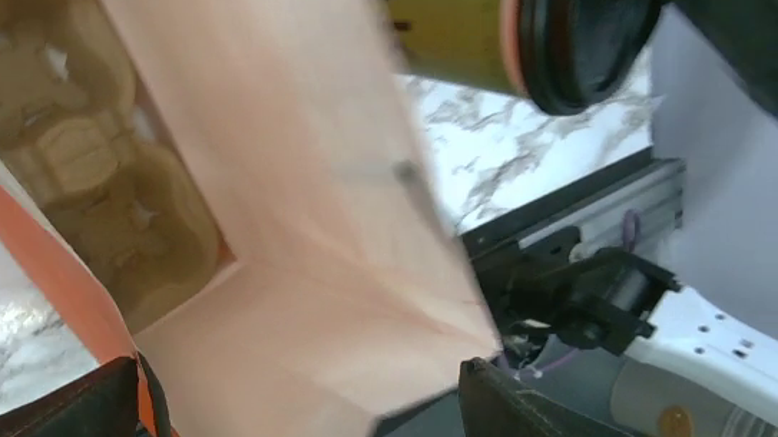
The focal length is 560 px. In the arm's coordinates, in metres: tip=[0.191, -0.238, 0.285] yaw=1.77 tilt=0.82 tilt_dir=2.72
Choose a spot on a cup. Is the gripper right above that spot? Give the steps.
Cup: pixel (463, 9)
Where the gripper would land: (109, 250)
Gap right in the image ≈ 0.101 m
Gap up in the image ≈ 0.109 m
Image right, in the arm's axes = (cos(yaw), sin(yaw)) = (cos(1.77), sin(1.77)) = (-0.198, 0.980)
Image up, in the arm's axes = (-sin(yaw), cos(yaw)) = (-0.980, -0.198)
Move = gap right × image right + gap up × image up = 0.101 × (-0.198, 0.980) + 0.109 × (-0.980, -0.198) = (-0.127, 0.077) m
Goal = tip + move = (0.191, -0.238) + (-0.127, 0.077) = (0.064, -0.161) m
Length of the move = √((-0.127)² + 0.077²) = 0.149 m
Lined up (within 0.02 m)? 0.149 ≥ 0.02, so no
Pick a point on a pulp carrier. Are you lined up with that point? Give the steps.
Pulp carrier: pixel (63, 159)
Where the gripper would land: (109, 250)
Gap right in the image ≈ -0.024 m
Gap up in the image ≈ 0.055 m
Image right, in the arm's axes = (cos(yaw), sin(yaw)) = (cos(1.77), sin(1.77)) = (-0.198, 0.980)
Image up, in the arm's axes = (-sin(yaw), cos(yaw)) = (-0.980, -0.198)
Move = gap right × image right + gap up × image up = -0.024 × (-0.198, 0.980) + 0.055 × (-0.980, -0.198) = (-0.049, -0.034) m
Goal = tip + move = (0.191, -0.238) + (-0.049, -0.034) = (0.142, -0.272) m
Length of the move = √((-0.049)² + (-0.034)²) = 0.060 m
Lined up (within 0.02 m)? 0.060 ≥ 0.02, so no
